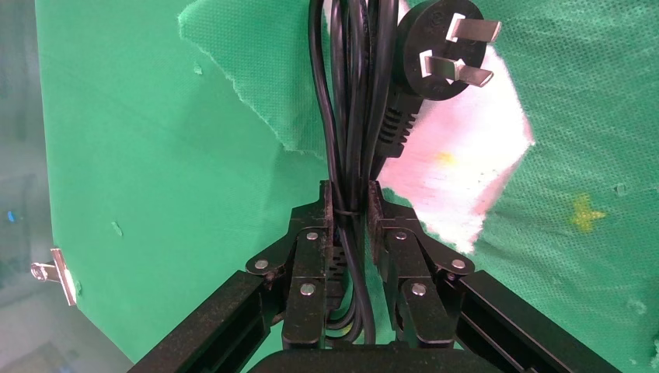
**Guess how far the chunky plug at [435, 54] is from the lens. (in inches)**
~4.9 inches.

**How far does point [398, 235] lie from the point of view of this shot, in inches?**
~4.8 inches.

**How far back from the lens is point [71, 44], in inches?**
~10.4 inches.

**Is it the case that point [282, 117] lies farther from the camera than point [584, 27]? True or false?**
True.

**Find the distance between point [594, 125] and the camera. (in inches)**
~5.2 inches.

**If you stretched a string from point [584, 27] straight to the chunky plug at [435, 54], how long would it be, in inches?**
~2.2 inches.

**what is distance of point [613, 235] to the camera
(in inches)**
~5.5 inches.

